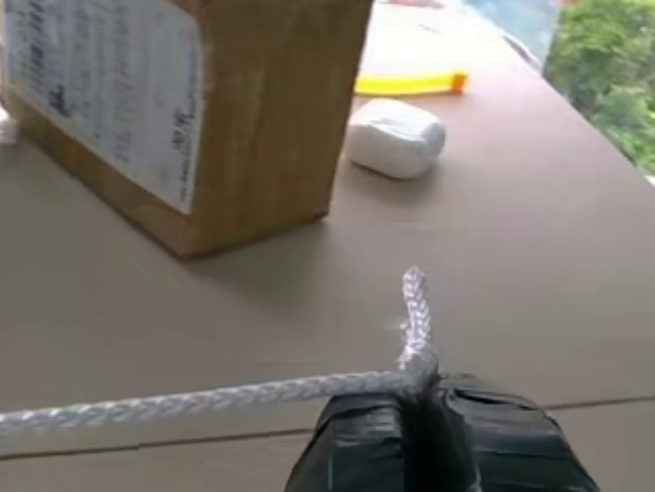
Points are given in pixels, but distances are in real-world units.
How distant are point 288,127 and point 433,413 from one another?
0.229 metres

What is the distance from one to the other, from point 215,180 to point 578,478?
233 millimetres

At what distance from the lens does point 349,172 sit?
379mm

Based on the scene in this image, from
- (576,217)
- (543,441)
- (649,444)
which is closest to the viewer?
(543,441)

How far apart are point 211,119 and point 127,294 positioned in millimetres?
66

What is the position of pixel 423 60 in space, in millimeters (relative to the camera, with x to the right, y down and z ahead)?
(62, -118, 531)

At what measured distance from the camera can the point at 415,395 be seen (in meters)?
0.087

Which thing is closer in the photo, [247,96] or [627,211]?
[247,96]

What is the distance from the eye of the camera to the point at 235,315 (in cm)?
27.4

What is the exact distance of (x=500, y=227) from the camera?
361 mm

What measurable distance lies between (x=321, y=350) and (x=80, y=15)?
5.65 inches

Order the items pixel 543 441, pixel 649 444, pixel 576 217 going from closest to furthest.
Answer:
pixel 543 441
pixel 649 444
pixel 576 217

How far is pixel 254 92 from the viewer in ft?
0.925

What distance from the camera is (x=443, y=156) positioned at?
1.364 feet

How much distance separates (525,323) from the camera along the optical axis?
301 millimetres

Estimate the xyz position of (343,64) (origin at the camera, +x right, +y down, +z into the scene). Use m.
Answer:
(0.006, -0.066, 0.305)

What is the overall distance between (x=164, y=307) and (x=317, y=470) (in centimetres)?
20.7

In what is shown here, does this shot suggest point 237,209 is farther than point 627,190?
No

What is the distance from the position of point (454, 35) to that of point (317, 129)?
0.307 meters

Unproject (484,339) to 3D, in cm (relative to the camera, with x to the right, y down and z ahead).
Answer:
(5.6, 3.4, 28.7)

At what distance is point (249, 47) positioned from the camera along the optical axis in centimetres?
27.2

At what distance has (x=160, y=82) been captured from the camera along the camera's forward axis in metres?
0.273
